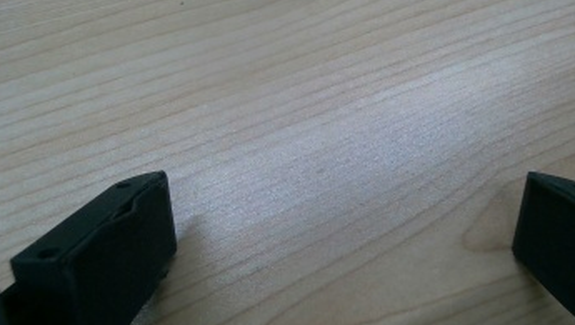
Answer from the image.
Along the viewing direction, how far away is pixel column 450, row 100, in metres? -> 0.117 metres
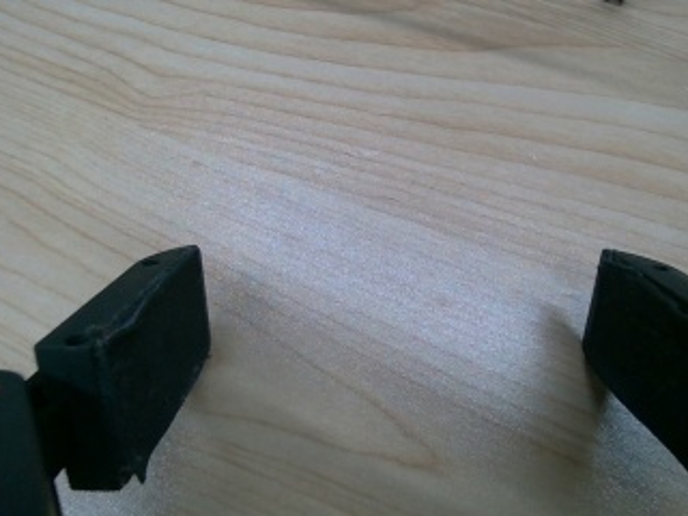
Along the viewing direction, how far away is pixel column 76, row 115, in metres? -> 0.132 metres
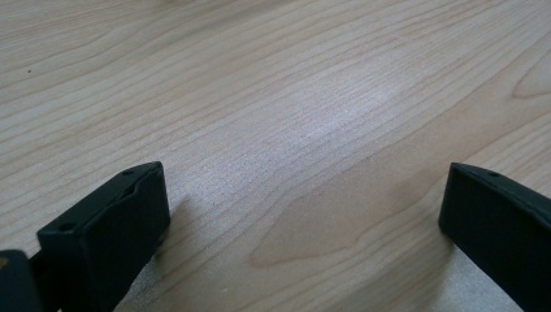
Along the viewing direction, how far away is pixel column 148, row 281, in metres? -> 0.088 metres
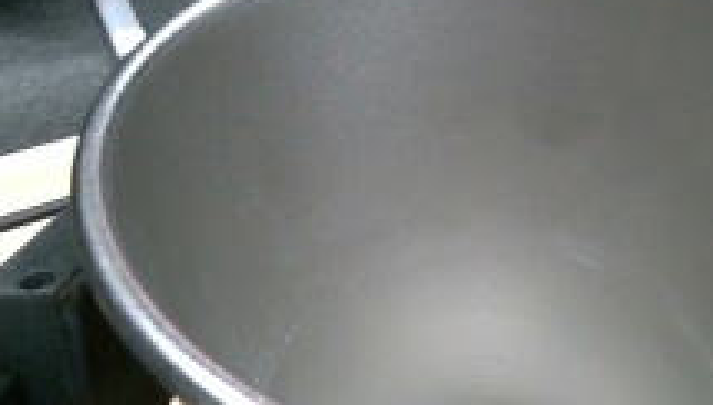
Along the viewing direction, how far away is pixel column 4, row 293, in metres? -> 0.068 metres
